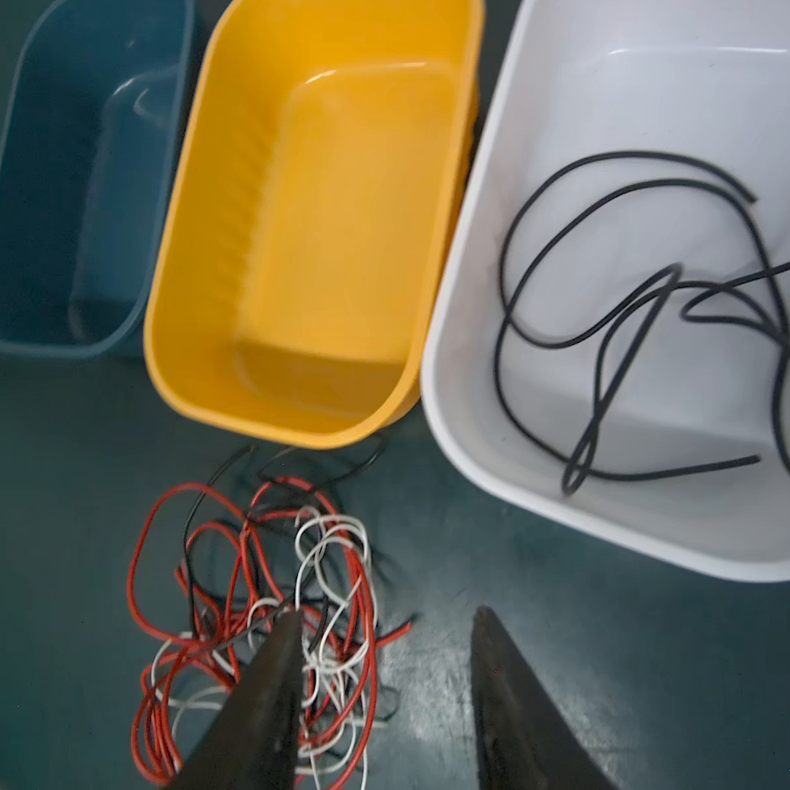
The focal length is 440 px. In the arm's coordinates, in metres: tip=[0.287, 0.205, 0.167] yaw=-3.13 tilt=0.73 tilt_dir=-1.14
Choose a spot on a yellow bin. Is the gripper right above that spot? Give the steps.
Yellow bin: pixel (332, 116)
Where the gripper would land: (477, 542)
Offset right in the picture: about -0.088 m
Offset up in the picture: about 0.263 m
Picture right, in the arm's axes = (cos(yaw), sin(yaw)) = (cos(-3.13), sin(-3.13)) = (-1.000, -0.012)
Picture up, in the arm's axes = (-sin(yaw), cos(yaw)) = (0.012, -1.000)
Move = offset right * picture right + offset up * picture up = -0.088 * (-1.000, -0.012) + 0.263 * (0.012, -1.000) = (0.091, -0.262) m
Goal = tip + move = (0.287, 0.205) + (0.091, -0.262) = (0.378, -0.057) m
Distance to move = sqrt(0.091^2 + (-0.262)^2) = 0.277 m
Lined up (within 0.02 m)? 0.277 >= 0.02, so no
